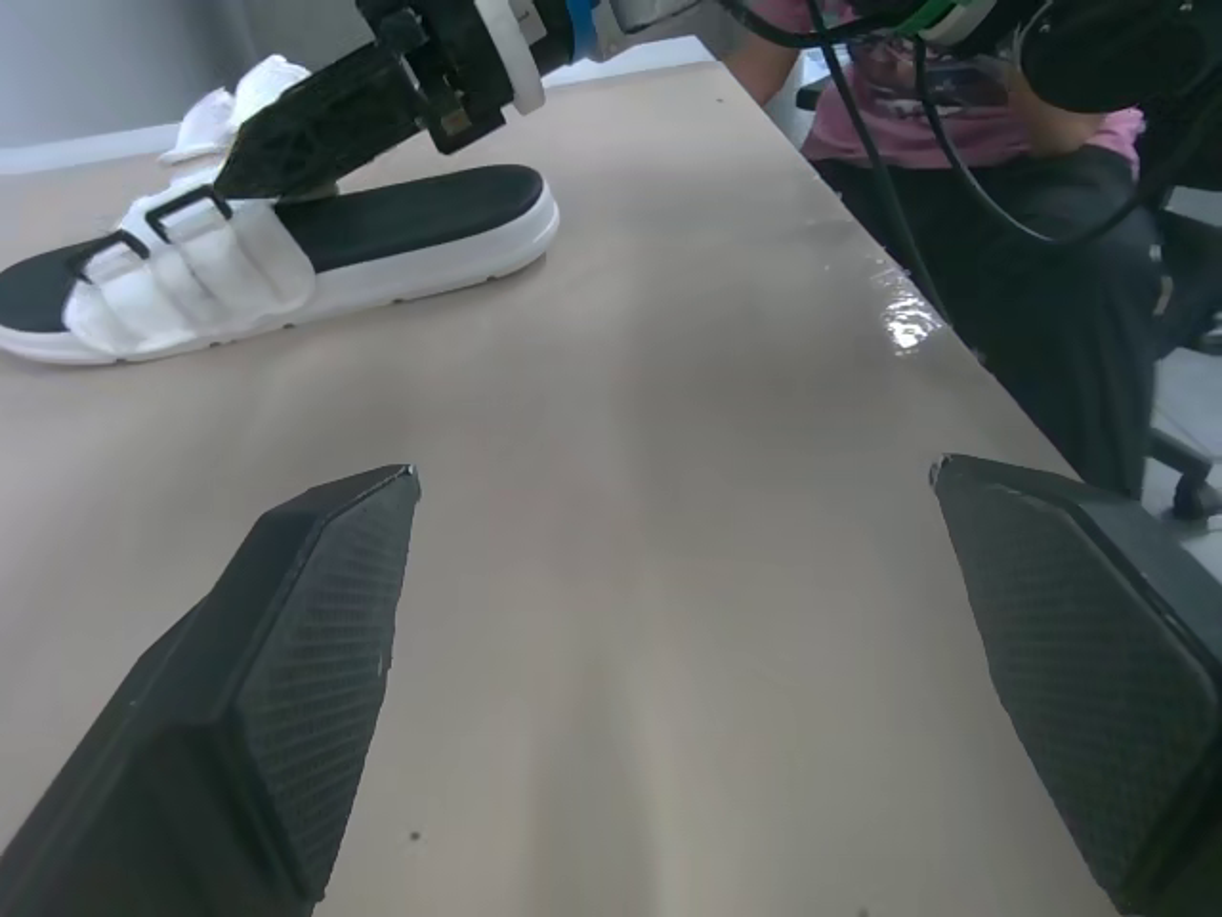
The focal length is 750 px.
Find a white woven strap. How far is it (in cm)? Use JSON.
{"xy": [197, 266], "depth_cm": 27.2}
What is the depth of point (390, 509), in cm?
9.3
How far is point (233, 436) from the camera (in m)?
0.26
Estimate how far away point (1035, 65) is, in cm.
24.8
